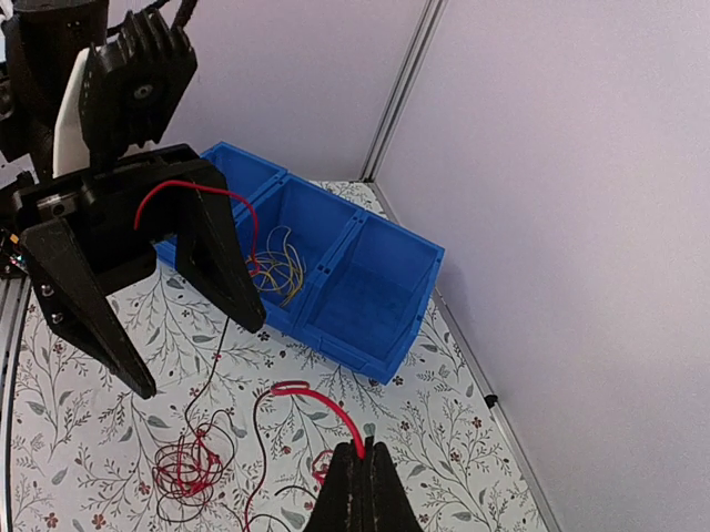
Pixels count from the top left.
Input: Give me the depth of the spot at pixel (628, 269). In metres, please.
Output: 0.385
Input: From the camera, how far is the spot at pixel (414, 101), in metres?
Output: 0.777
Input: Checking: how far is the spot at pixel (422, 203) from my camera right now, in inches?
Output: 30.6
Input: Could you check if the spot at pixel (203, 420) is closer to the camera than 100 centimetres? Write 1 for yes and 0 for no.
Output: 1
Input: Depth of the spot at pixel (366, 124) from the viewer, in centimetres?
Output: 85.9
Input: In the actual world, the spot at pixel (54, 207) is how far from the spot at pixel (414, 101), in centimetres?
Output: 77.7
